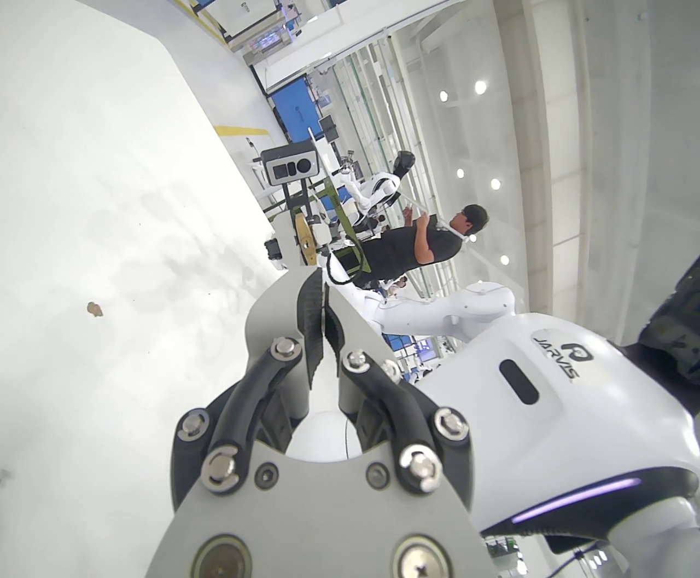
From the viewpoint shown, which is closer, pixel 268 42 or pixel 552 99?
pixel 552 99

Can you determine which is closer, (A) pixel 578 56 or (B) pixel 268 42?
(A) pixel 578 56

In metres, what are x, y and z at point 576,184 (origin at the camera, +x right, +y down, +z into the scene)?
(3.418, -1.495, 3.412)

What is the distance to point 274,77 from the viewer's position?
448.5 cm

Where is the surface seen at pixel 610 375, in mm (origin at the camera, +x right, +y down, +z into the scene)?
(329, 98, 283)

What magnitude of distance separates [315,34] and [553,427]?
5915mm

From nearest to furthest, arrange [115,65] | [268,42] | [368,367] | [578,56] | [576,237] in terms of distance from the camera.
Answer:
[368,367] < [115,65] < [578,56] < [576,237] < [268,42]

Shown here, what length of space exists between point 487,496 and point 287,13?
608.2 centimetres

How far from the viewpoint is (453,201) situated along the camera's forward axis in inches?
214.20

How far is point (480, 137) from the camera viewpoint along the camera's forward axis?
4.33m

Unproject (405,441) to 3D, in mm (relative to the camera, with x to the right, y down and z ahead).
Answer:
(19, 38, 65)

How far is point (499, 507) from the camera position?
0.951 ft

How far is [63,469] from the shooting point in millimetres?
150

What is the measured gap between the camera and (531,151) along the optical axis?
11.872 ft

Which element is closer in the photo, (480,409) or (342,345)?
(342,345)

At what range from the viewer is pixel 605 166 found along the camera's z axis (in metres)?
2.82

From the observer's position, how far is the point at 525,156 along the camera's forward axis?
377.6cm

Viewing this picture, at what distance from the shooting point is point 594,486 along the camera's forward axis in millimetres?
246

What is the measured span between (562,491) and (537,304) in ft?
19.41

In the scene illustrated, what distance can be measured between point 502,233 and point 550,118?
2.18 m

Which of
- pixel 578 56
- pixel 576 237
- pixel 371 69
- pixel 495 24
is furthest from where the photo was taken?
pixel 371 69

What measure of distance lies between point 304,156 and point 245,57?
5.81 metres

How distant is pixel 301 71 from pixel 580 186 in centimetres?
475.0
